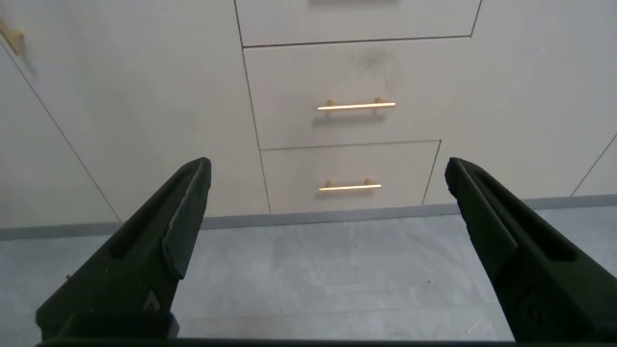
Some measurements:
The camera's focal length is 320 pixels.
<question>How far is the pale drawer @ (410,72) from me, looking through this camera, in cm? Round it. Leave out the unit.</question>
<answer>59</answer>
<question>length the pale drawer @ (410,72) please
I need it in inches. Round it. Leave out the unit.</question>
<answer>17</answer>
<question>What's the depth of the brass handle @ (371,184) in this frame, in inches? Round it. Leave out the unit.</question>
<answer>31</answer>
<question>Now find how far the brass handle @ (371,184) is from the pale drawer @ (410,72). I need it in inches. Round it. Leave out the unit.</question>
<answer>12</answer>
